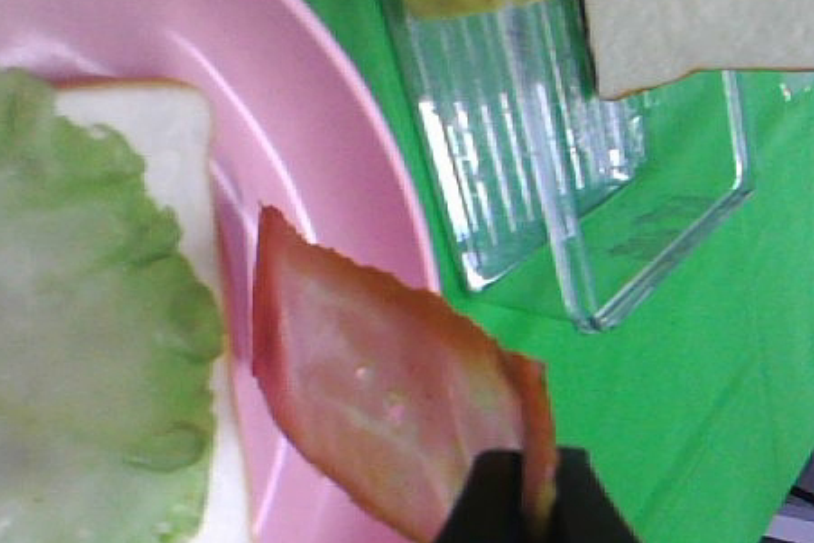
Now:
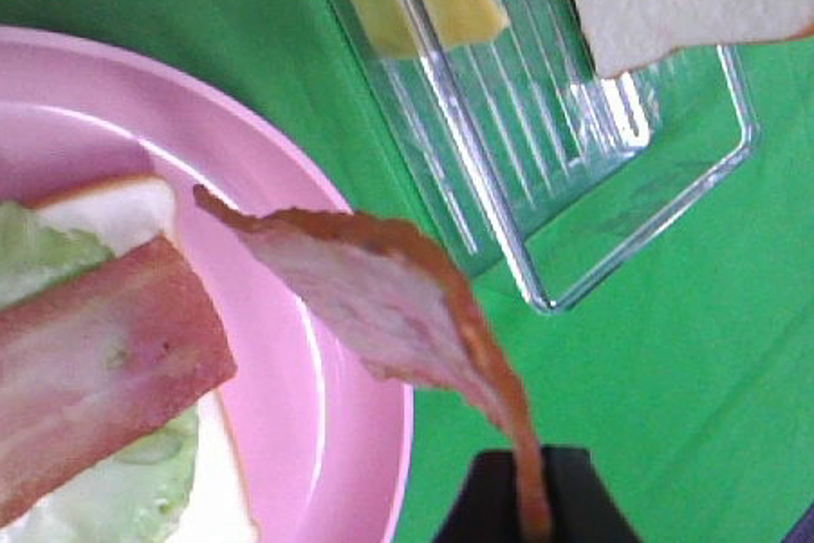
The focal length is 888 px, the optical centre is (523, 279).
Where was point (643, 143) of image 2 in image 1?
[625, 177]
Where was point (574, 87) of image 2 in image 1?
[575, 103]
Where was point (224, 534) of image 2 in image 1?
out of view
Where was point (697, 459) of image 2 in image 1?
[650, 527]
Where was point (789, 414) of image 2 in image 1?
[721, 485]
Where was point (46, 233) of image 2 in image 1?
[70, 123]
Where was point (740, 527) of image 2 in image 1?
out of view
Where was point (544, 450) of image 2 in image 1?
on the gripper
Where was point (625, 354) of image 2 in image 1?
[599, 403]
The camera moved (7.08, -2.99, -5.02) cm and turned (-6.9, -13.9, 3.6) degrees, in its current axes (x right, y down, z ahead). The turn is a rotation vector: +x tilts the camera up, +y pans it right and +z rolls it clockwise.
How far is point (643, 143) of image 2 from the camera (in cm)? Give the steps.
In image 1: (625, 177)
Lens distortion: small
Corrected for the turn = (625, 177) rotated by (6.9, 13.9, -3.6) degrees = (848, 43)
Parallax in x = 848 - 643 = 205 px
Pixels from centre = 848 - 523 = 325 px
Depth = (focal length * move right - pixels from centre * move ahead) / parallax = (888 * 7.08 - 325 * (-5.02)) / 205 = (6287.04 - (-1631.5)) / 205 = 7918.54 / 205 = 38.6 cm
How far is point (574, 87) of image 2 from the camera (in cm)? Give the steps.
In image 1: (575, 103)
Lens distortion: small
Corrected for the turn = (575, 103) rotated by (6.9, 13.9, -3.6) degrees = (789, -33)
Parallax in x = 789 - 574 = 215 px
Pixels from centre = 789 - 523 = 266 px
Depth = (focal length * move right - pixels from centre * move ahead) / parallax = (888 * 7.08 - 266 * (-5.02)) / 215 = (6287.04 - (-1335.32)) / 215 = 7622.36 / 215 = 35.5 cm
